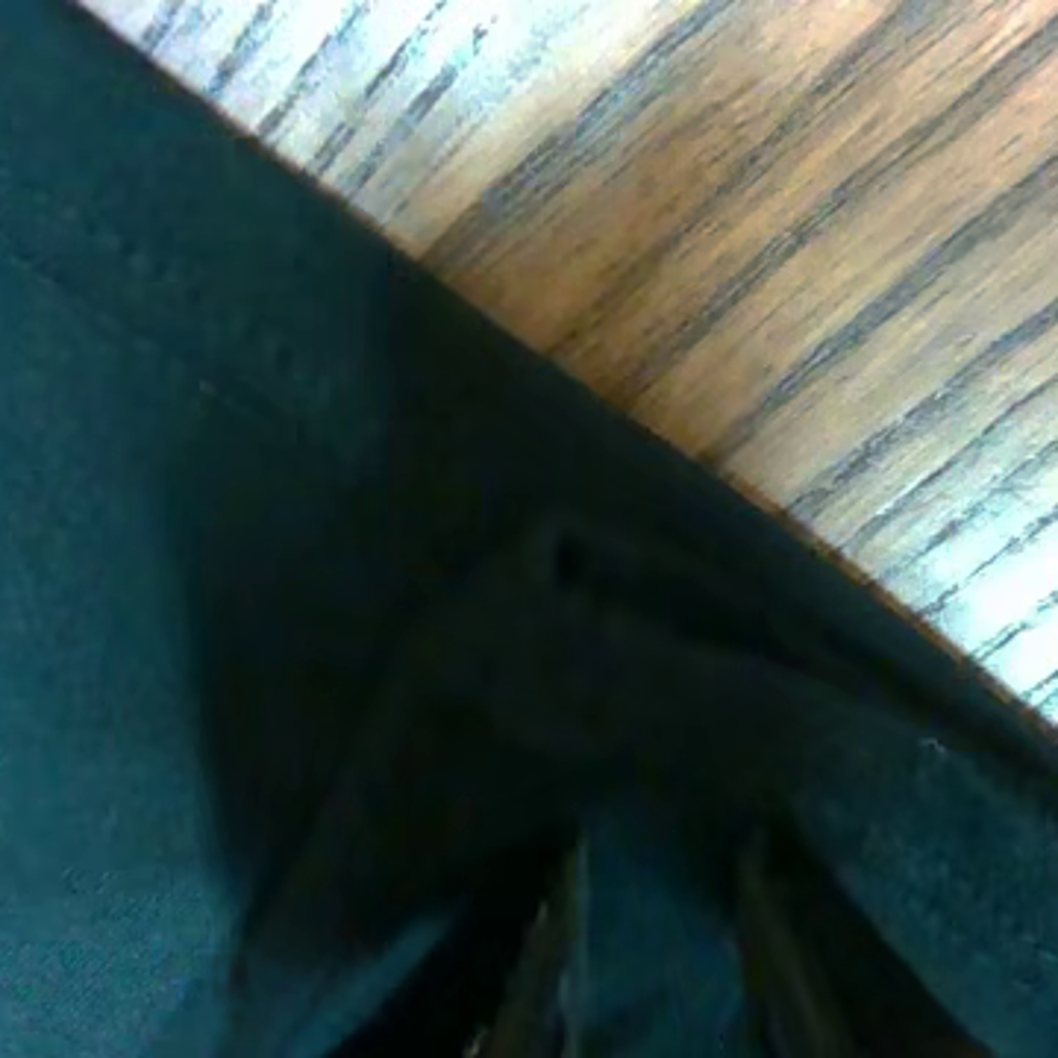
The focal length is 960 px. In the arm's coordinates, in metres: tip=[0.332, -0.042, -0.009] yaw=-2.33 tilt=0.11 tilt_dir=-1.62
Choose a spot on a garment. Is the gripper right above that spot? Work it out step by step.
Garment: pixel (248, 615)
Going straight down, the gripper lands at: (659, 875)
Gap right in the image ≈ -0.037 m
Gap up in the image ≈ 0.029 m
Image right, in the arm's axes = (cos(yaw), sin(yaw)) = (cos(-2.33), sin(-2.33)) = (-0.688, -0.725)
Image up, in the arm's axes = (-sin(yaw), cos(yaw)) = (0.725, -0.688)
Move = gap right · image right + gap up · image up = -0.037 · (-0.688, -0.725) + 0.029 · (0.725, -0.688) = (0.046, 0.007) m
Goal = tip + move = (0.332, -0.042) + (0.046, 0.007) = (0.378, -0.035) m
Length of the move = √(0.046² + 0.007²) = 0.047 m
Lined up (within 0.02 m)? 0.047 ≥ 0.02, so no
